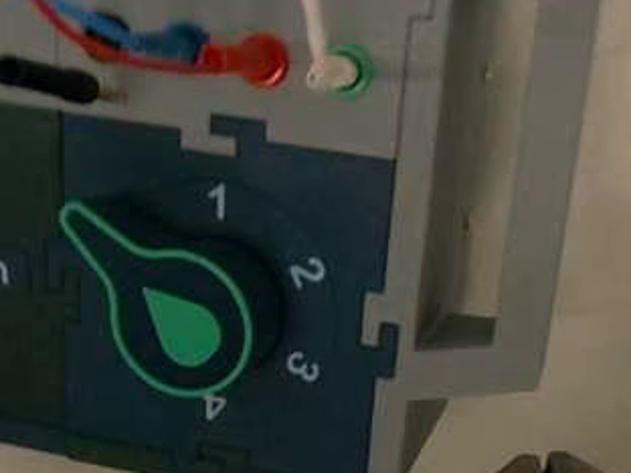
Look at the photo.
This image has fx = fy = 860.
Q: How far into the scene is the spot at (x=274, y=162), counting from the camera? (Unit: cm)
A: Looking through the camera, the spot at (x=274, y=162) is about 24.9 cm away.
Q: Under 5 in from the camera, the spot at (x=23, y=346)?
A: no
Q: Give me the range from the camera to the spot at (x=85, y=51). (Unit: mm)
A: The spot at (x=85, y=51) sits 258 mm from the camera.
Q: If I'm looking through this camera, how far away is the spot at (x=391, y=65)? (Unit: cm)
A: Seen from the camera, the spot at (x=391, y=65) lies at a depth of 23.3 cm.
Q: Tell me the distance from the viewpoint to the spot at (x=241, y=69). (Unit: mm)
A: In camera coordinates, the spot at (x=241, y=69) has a depth of 231 mm.
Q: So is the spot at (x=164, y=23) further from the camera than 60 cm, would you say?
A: no
